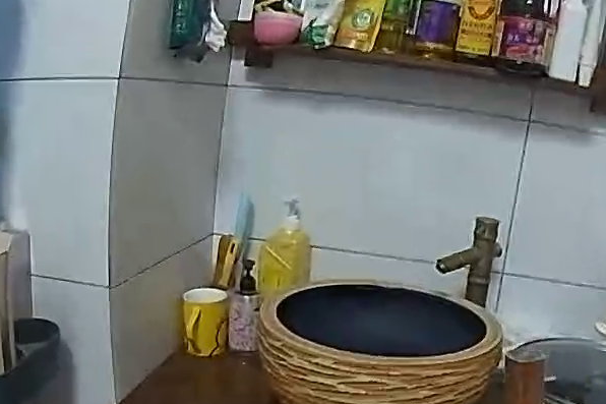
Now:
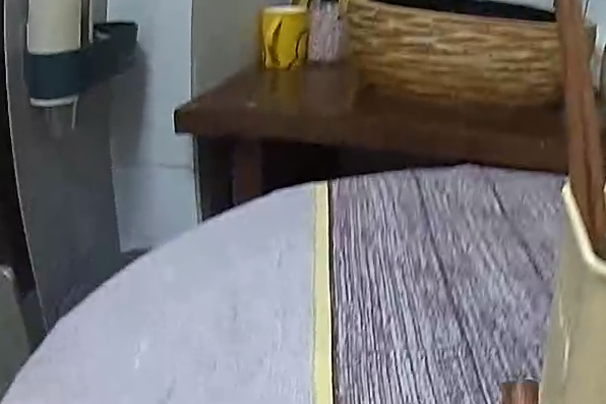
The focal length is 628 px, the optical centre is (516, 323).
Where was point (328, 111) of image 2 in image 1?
out of view
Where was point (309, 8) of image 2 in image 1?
[229, 295]
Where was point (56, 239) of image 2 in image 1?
out of view
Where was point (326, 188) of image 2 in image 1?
out of view
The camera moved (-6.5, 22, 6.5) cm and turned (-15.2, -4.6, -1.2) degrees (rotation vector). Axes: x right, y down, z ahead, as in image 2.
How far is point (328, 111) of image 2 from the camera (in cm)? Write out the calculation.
Match in image 1: out of view, so can't triangulate
Estimated depth ≈ 78.7 cm
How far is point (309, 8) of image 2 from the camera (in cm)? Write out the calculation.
Match in image 1: (229, 295)
Lens distortion: too large to triangulate
Estimated depth ≈ 97.0 cm
